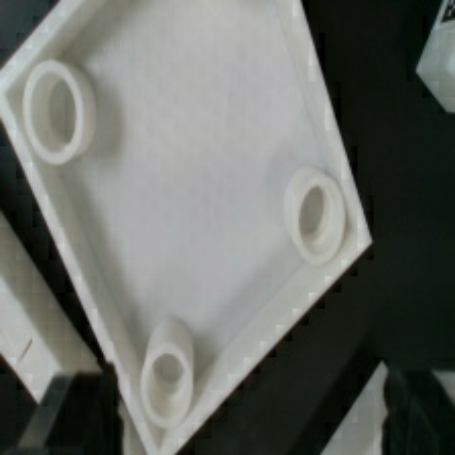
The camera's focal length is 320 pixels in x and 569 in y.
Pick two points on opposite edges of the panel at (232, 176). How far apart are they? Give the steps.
Actual size ≈ 17.2 cm
Edge pixels: (59, 252), (338, 131)
Size in the image = √((338 − 59)² + (252 − 131)²) = 304 px
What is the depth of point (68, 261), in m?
0.19
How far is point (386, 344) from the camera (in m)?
0.25
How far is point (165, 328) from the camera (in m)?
0.22
